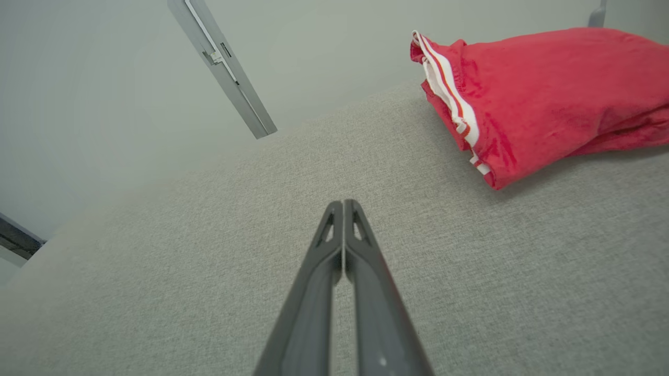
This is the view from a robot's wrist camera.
estimated depth of the surface at (210, 265) (cm): 24
estimated depth of the surface at (329, 100) (cm): 74
estimated depth of the surface at (145, 166) (cm): 81
estimated depth of the surface at (404, 142) (cm): 27
estimated depth of the surface at (476, 285) (cm): 15
estimated depth of the surface at (571, 137) (cm): 16
sensor-to-surface at (228, 239) distance (cm): 26
